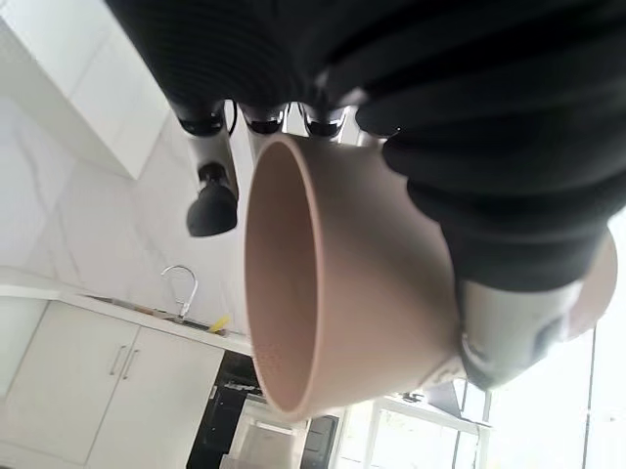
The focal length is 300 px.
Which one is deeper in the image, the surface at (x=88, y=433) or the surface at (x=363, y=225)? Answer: surface at (x=88, y=433)
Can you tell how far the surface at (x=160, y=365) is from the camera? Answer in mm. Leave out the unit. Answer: 1395
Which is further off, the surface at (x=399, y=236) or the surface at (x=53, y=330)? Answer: surface at (x=53, y=330)
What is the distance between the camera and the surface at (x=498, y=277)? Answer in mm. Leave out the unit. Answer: 62
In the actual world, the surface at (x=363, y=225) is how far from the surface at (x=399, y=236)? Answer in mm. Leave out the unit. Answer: 11
